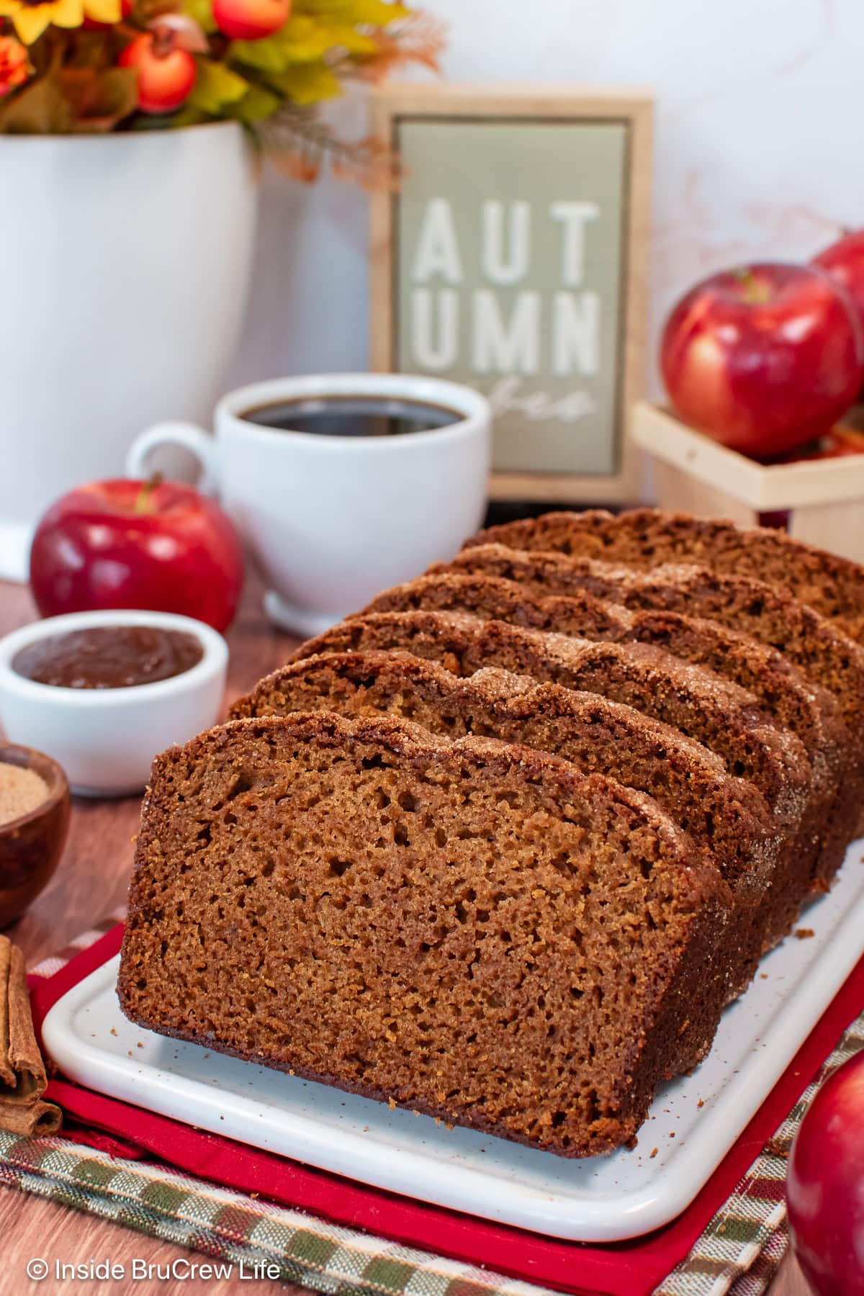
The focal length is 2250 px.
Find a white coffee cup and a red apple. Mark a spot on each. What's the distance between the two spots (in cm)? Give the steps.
White coffee cup: pixel (340, 490), depth ≈ 76.3 cm
Red apple: pixel (136, 552), depth ≈ 75.2 cm
Offset in the image plane ≈ 7.1 cm
Depth offset = 76.3 − 75.2 = 1.1 cm
Total distance = √(offset in the image plane² + depth offset²) = √(7.1² + 1.1²) = 7.2 cm
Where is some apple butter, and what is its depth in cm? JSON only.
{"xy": [109, 657], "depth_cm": 69.5}
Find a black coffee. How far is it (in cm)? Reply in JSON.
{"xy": [353, 417], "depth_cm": 79.9}
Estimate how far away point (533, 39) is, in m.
0.85
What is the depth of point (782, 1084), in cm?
56.9
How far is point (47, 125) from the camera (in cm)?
75.9
